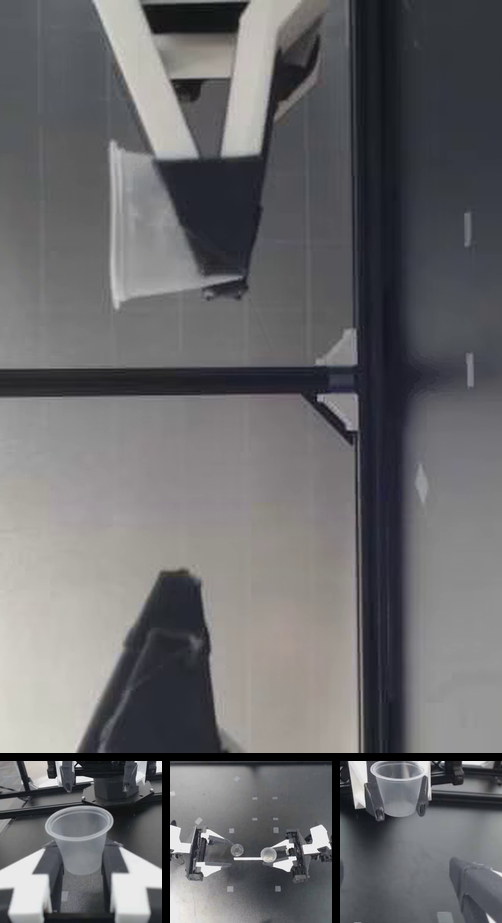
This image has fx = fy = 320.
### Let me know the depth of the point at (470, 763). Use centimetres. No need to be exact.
About 85 cm from the camera.

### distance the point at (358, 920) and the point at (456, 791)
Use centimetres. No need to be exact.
About 38 cm.

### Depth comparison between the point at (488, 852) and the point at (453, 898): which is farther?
The point at (488, 852) is more distant.

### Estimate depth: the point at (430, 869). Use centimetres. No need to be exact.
The depth is 46 cm.

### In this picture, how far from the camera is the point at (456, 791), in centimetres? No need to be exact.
The depth is 65 cm.

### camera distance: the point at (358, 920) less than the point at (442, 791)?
Yes.

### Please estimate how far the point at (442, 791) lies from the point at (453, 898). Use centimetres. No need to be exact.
I'd say 29 cm.

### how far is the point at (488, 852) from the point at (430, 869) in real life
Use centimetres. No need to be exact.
11 cm

